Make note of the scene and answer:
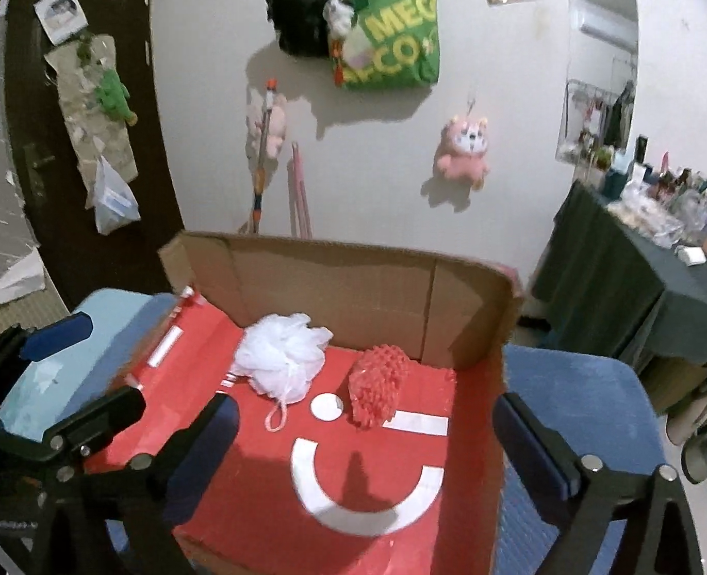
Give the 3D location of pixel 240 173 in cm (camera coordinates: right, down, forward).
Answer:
(-51.3, -51.7, 130.2)

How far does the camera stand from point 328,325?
1.115 feet

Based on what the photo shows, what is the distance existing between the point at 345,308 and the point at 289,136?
1058 mm

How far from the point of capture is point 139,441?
241mm

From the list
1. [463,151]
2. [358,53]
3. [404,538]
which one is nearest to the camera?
[404,538]

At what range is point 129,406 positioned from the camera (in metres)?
0.097

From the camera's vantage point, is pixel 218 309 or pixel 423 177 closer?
pixel 218 309

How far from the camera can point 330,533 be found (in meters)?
0.196

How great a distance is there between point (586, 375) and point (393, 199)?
1.009 meters

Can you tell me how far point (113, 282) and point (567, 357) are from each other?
158.6 centimetres

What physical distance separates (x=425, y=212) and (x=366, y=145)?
0.347m

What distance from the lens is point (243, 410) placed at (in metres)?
0.293

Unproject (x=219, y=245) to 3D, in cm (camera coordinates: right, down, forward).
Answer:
(-14.2, -4.6, 31.4)

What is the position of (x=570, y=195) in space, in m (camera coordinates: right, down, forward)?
(0.797, -0.355, 0.940)

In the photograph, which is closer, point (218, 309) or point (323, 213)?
point (218, 309)

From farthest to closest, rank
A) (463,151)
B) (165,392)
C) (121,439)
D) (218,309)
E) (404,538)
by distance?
1. (463,151)
2. (218,309)
3. (165,392)
4. (121,439)
5. (404,538)

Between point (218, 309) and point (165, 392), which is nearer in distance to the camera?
point (165, 392)

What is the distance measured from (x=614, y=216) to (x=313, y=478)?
0.927 meters

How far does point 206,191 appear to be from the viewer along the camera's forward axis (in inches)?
55.46

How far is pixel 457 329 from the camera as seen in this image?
0.291 meters

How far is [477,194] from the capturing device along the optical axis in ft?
3.555

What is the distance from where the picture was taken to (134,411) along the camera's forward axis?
9.9cm

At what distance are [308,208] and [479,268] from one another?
3.804ft
